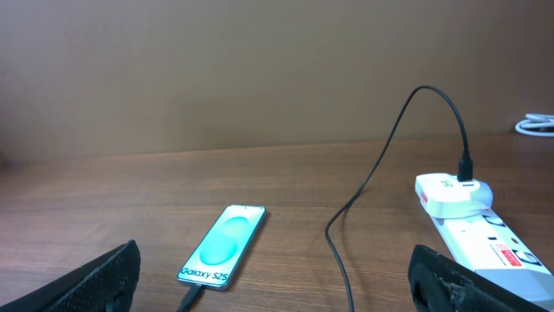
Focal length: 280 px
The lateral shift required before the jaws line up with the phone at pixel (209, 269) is 78 mm left.
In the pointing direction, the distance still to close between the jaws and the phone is 173 mm.
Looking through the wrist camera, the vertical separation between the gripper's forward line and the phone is 191 mm down.
